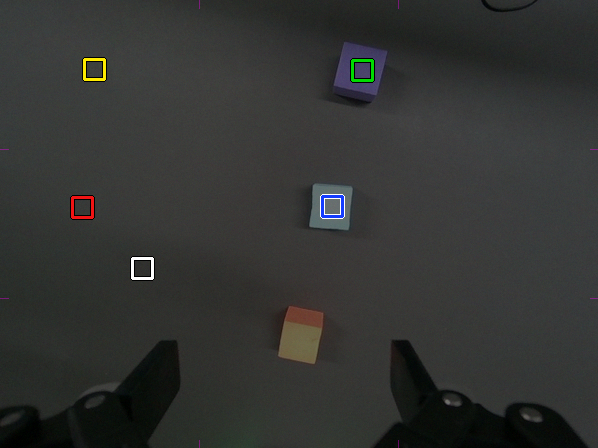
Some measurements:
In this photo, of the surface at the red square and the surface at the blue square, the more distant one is the surface at the red square.
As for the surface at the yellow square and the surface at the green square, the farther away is the surface at the yellow square.
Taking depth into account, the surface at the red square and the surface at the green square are 514 millimeters apart.
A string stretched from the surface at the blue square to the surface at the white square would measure 352 millimeters.
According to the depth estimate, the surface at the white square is 630 millimeters from the camera.
